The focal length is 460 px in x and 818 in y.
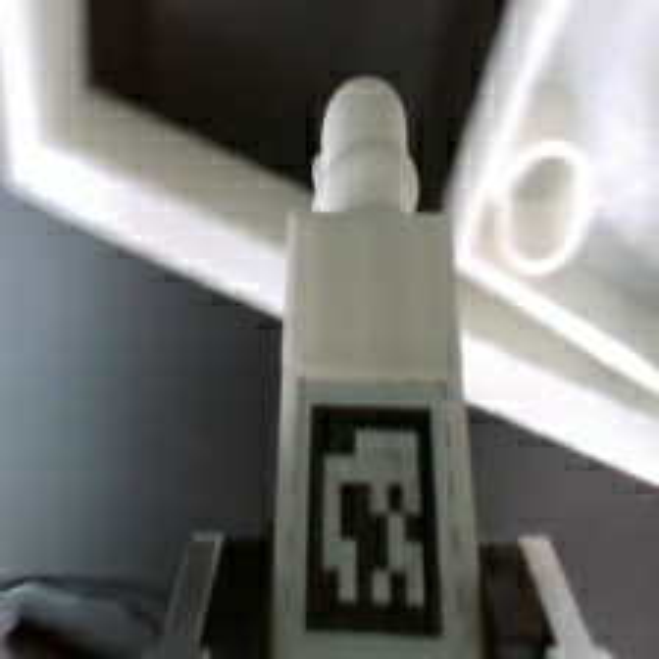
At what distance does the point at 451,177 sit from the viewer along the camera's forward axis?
216mm

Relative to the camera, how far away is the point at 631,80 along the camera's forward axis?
0.604ft

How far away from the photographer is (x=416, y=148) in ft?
0.706

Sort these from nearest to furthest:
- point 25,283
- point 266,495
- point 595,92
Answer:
point 595,92, point 25,283, point 266,495

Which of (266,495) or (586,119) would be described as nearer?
(586,119)

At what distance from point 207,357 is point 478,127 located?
17.5 cm

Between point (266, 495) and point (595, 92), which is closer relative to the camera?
point (595, 92)

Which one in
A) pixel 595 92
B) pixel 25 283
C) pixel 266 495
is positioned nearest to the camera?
pixel 595 92

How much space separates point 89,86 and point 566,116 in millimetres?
209

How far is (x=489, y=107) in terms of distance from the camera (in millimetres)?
195

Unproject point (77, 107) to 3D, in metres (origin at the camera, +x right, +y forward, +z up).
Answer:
(-0.114, 0.208, 0.055)

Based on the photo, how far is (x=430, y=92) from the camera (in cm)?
20.5

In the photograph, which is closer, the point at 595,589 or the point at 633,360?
the point at 633,360

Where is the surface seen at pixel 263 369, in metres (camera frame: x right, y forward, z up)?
(-0.043, 0.283, -0.015)

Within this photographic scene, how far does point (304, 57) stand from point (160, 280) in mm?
120

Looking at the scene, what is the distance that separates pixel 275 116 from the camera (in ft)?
0.726

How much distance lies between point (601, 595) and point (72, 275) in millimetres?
348

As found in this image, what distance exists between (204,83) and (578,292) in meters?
0.179

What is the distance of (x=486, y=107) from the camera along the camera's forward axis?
0.643 feet

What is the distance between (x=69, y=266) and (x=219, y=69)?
5.05 inches

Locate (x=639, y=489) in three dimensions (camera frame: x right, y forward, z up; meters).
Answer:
(0.171, 0.261, -0.052)

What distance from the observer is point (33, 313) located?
0.950 ft

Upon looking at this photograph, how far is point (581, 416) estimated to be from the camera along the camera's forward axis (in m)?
0.214
